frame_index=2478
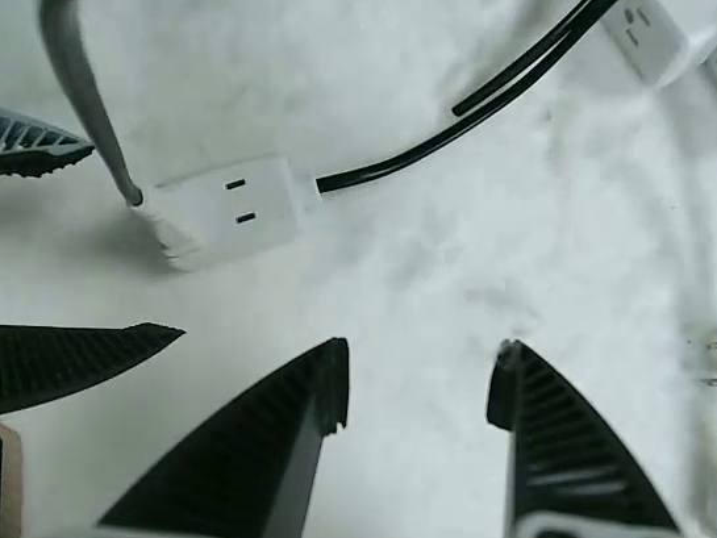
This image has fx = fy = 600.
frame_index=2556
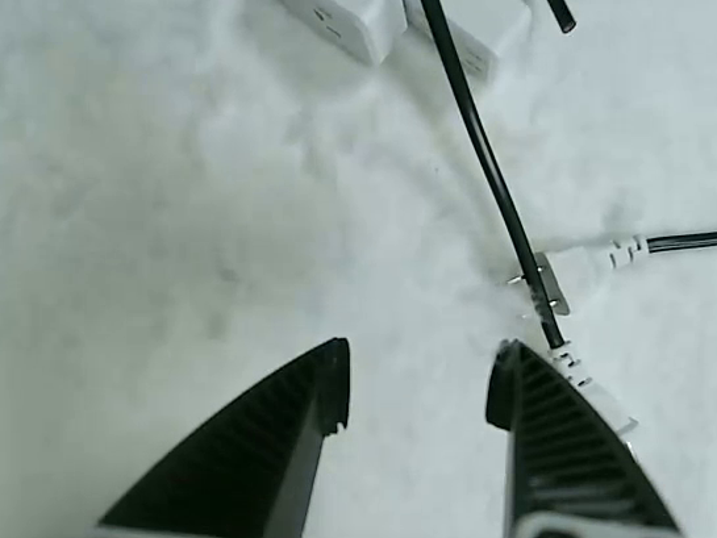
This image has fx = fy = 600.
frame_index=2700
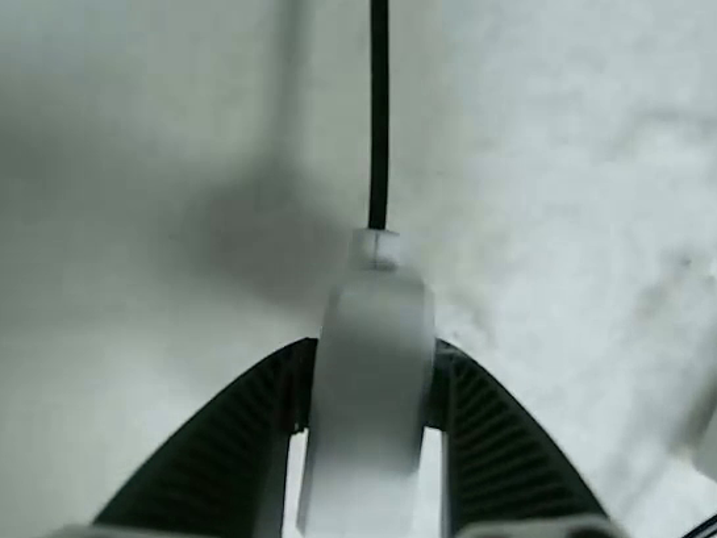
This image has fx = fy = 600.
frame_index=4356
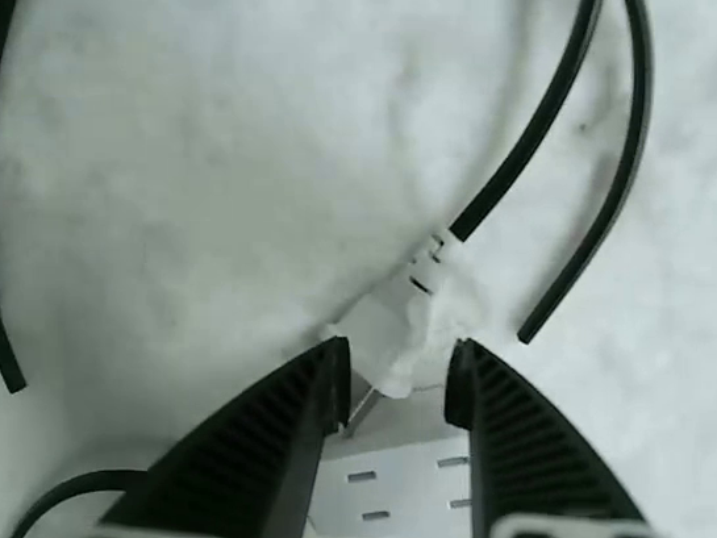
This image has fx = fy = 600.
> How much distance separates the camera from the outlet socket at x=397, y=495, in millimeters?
150 mm
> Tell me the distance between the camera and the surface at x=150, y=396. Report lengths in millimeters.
161 mm
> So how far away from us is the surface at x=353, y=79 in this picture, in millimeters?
125 mm
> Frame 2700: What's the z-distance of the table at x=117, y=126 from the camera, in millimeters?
120 mm
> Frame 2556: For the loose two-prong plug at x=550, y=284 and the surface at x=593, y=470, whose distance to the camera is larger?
The loose two-prong plug at x=550, y=284
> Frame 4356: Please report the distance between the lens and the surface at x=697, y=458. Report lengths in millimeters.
147 mm
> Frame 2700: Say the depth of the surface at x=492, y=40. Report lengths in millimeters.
138 mm
